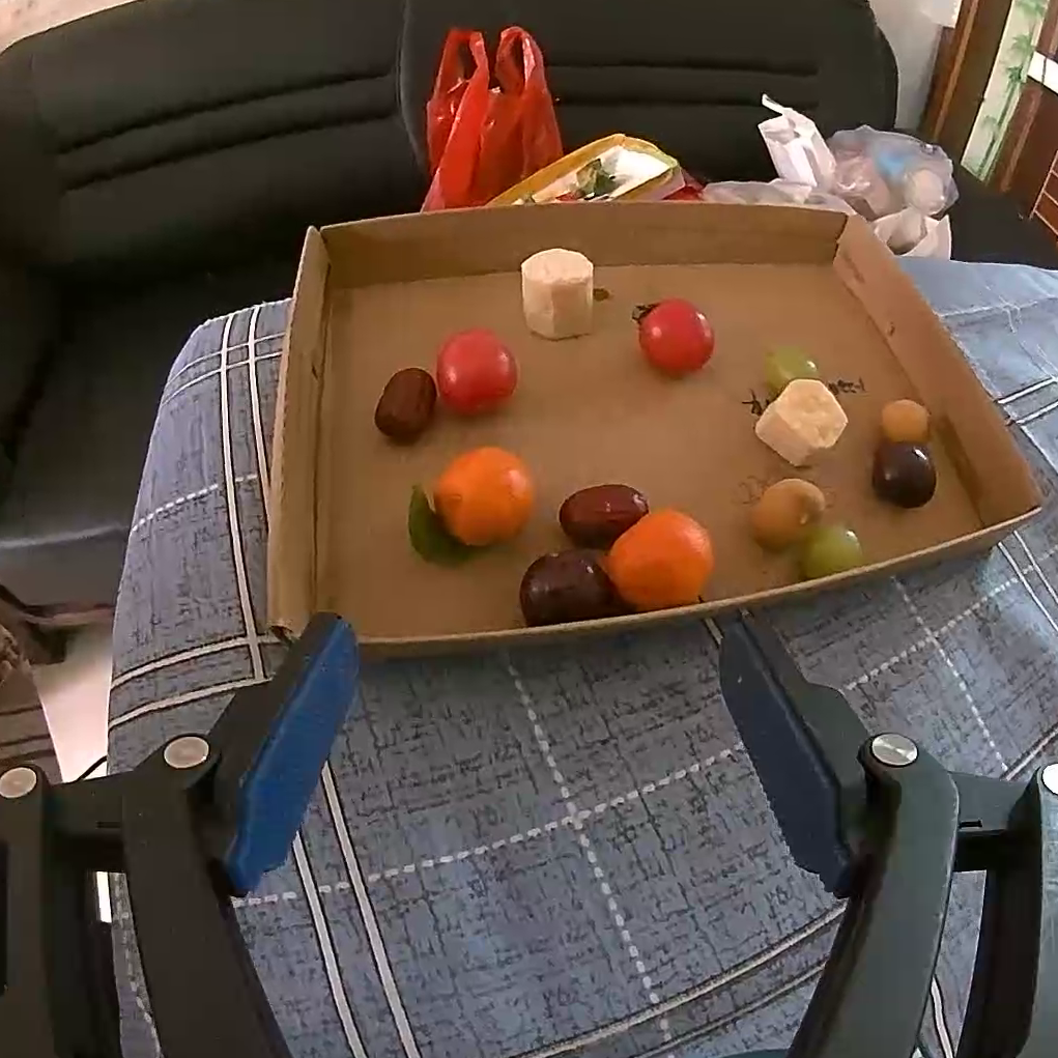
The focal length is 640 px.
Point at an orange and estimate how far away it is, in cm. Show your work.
Pixel: (659, 564)
Endpoints: (621, 594), (707, 532)
Apparent size = sqrt((707 - 621)^2 + (594 - 532)^2) = 106 px
Real size: about 3.4 cm
Distance = focal length * real size / apparent size = 640 * 3.4 / 106 = 20.5 cm
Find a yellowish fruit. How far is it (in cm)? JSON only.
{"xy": [791, 503], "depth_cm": 22.0}
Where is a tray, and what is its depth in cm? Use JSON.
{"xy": [382, 292], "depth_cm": 31.2}
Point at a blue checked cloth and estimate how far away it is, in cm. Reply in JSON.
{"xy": [538, 877], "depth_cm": 16.1}
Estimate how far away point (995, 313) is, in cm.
33.9
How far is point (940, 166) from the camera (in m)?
0.846
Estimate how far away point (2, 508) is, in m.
0.630
